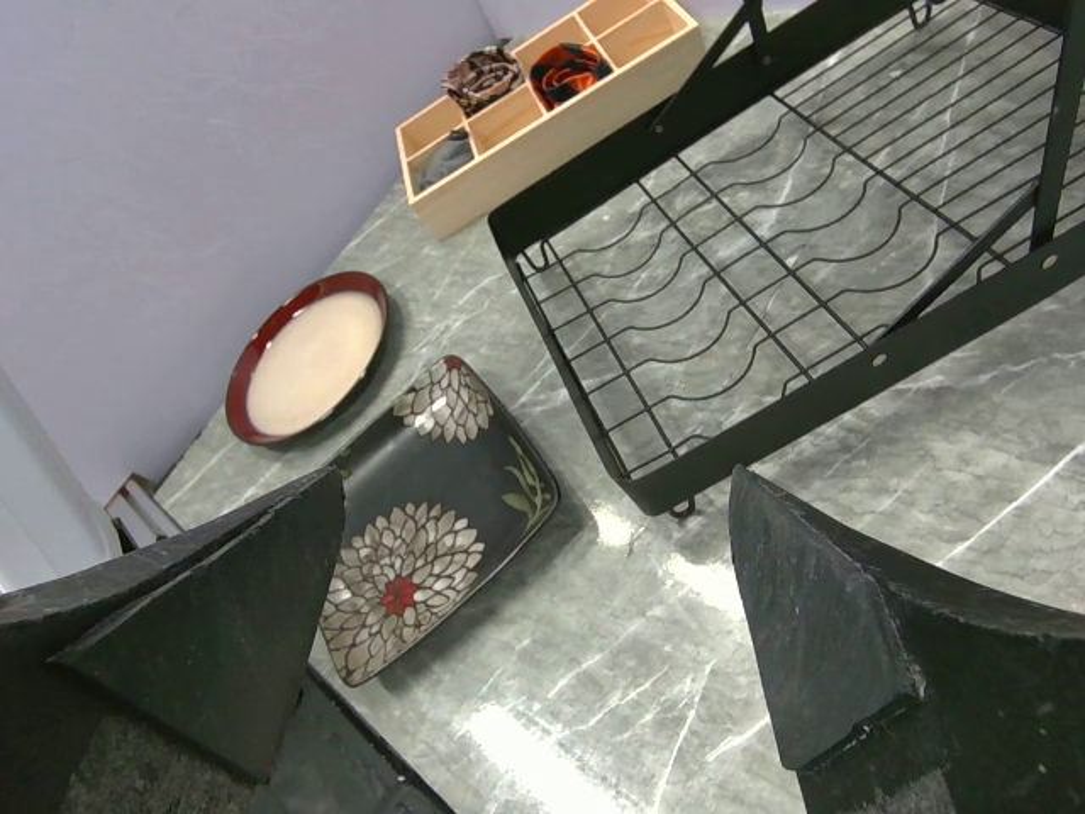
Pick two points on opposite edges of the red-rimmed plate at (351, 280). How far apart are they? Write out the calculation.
Real span ~ 20.1 cm
Edges: (234, 433), (382, 285)
Apparent span = sqrt((382 - 234)**2 + (433 - 285)**2) = 209 px
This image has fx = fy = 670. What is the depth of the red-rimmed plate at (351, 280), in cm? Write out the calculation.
Distance = focal length * real span / apparent span = 670 * 20.1 / 209 = 64.4 cm
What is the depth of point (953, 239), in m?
0.42
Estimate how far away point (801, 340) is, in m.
0.43
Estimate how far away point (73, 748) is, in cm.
6.9
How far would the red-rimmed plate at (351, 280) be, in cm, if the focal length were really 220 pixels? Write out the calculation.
Distance = focal length * real span / apparent span = 220 * 20.1 / 209 = 21.2 cm
